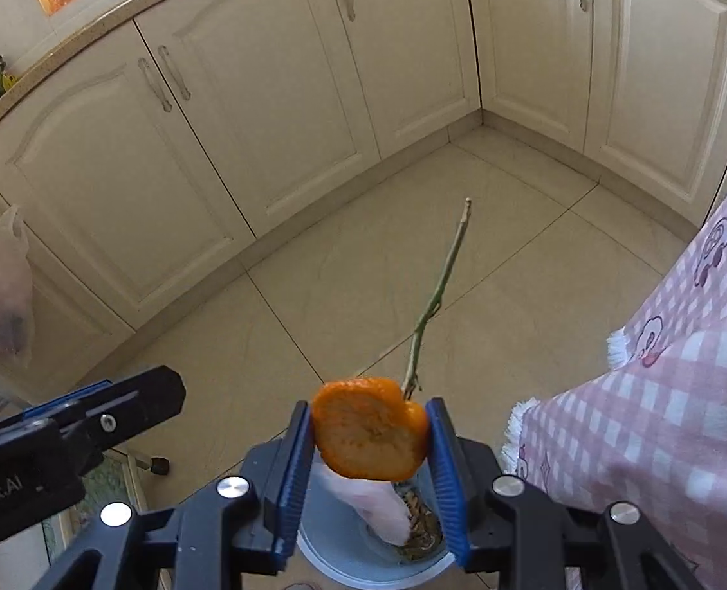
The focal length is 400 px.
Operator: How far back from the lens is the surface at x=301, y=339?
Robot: 90.7 centimetres
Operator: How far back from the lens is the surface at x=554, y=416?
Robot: 25.0 centimetres
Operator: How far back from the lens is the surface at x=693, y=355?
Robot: 10.9 centimetres
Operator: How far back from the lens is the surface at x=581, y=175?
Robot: 101.8 centimetres
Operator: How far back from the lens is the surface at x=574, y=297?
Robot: 80.3 centimetres
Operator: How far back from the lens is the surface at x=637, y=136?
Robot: 75.6 centimetres
